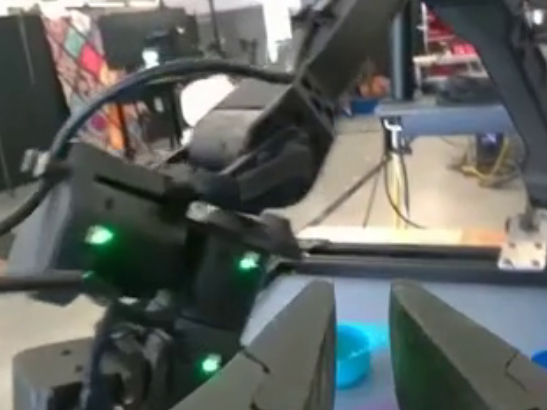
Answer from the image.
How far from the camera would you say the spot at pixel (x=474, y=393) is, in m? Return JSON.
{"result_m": 0.06}

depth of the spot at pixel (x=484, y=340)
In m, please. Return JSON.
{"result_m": 0.08}

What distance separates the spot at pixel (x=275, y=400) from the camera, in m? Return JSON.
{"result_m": 0.06}

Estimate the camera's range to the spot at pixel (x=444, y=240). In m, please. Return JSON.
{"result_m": 0.75}

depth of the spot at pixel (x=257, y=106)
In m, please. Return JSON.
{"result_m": 0.32}

